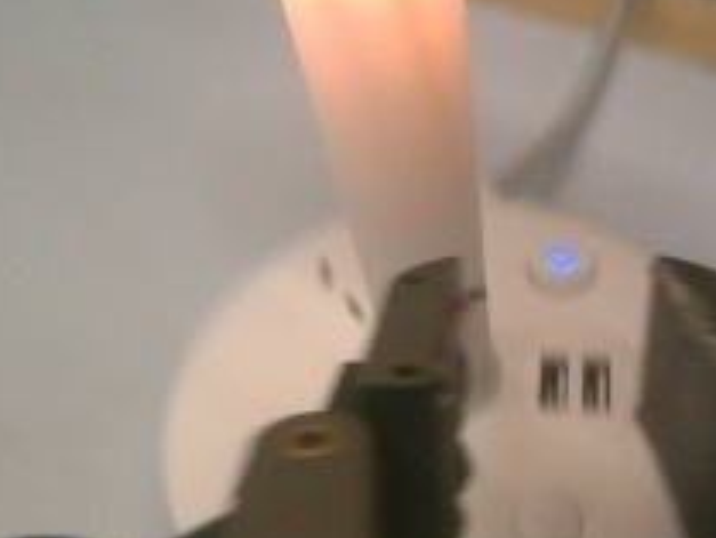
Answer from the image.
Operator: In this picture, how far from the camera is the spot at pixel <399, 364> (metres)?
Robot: 0.077 m.
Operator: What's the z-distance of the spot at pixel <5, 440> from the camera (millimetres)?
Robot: About 202 mm from the camera.
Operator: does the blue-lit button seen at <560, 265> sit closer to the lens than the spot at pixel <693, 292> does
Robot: No.
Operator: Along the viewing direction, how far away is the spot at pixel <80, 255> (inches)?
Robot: The spot at pixel <80, 255> sits about 9.8 in away.
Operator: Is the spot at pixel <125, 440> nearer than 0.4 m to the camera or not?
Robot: Yes.
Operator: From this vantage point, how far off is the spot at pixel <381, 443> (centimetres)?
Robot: It's 7.5 cm away.
